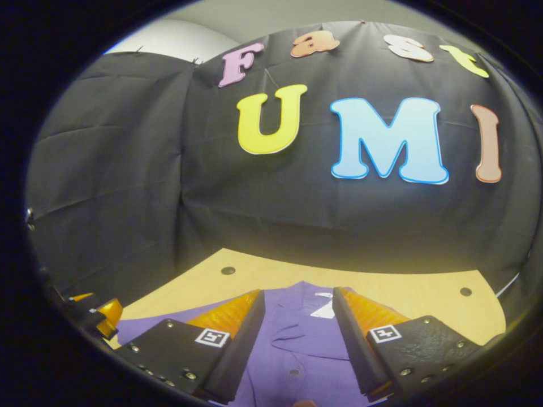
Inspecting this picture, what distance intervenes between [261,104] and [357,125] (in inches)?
14.80

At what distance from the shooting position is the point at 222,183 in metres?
0.739

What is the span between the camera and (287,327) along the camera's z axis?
1.036ft

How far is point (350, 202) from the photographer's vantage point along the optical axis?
496 millimetres

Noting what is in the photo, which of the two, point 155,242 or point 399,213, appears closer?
point 399,213

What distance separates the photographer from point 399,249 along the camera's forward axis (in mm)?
440

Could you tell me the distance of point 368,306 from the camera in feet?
0.319

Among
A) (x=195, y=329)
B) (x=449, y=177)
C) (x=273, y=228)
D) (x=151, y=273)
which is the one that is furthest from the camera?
(x=151, y=273)

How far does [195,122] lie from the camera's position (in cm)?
77.2

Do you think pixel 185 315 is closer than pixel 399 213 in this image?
Yes

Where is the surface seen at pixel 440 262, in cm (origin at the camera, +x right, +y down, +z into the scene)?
(54.7, 21.9, 37.0)

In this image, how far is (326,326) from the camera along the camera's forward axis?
303 millimetres

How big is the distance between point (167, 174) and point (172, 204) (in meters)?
0.181

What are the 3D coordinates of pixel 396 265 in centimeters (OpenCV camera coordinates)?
(39.8, 23.2, 45.5)

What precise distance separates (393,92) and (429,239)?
0.535 metres

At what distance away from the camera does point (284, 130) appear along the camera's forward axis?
567 mm

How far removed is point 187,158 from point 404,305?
1087mm

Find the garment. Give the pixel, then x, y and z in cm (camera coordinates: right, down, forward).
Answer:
(300, 345), at (4.4, 31.9, 25.3)
